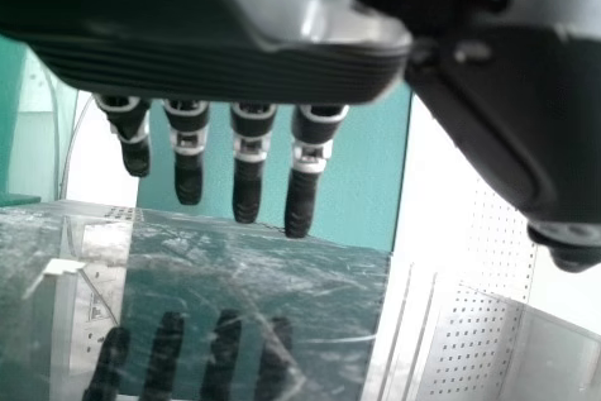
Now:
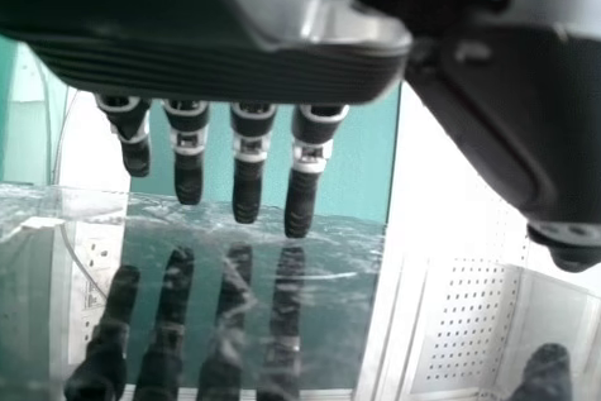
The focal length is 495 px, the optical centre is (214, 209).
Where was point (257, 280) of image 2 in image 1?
[299, 347]
